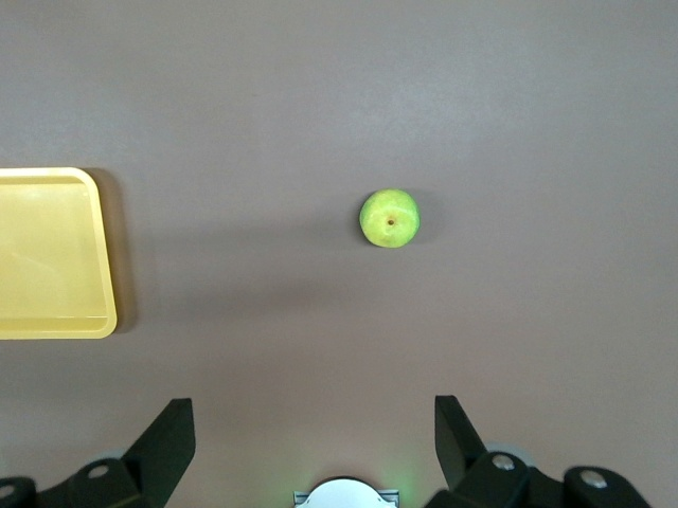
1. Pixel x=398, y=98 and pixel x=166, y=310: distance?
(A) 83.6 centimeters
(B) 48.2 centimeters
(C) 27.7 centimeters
B
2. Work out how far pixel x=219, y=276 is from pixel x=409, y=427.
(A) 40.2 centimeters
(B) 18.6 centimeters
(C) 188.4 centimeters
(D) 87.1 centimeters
A
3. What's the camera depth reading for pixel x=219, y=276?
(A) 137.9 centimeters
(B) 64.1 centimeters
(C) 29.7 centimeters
B
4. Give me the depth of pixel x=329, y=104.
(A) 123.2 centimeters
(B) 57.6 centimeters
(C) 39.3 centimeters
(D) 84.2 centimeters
B
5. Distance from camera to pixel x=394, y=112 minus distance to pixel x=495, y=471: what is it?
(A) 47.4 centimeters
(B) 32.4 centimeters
A
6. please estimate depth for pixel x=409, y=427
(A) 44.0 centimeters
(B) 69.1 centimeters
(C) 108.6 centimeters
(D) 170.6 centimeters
B
